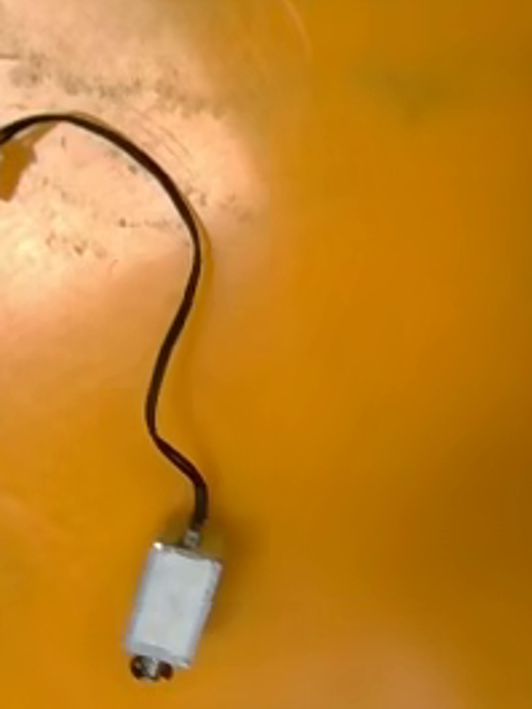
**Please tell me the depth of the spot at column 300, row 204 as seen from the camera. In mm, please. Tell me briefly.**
Roughly 155 millimetres from the viewpoint.

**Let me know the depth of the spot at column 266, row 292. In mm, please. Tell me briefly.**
Estimated at 159 millimetres.

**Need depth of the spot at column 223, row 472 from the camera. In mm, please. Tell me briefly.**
That's 167 millimetres.

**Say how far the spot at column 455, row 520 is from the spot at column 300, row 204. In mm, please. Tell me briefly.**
It comes to 56 millimetres.

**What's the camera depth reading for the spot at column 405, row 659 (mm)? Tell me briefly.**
Somewhere near 173 millimetres.

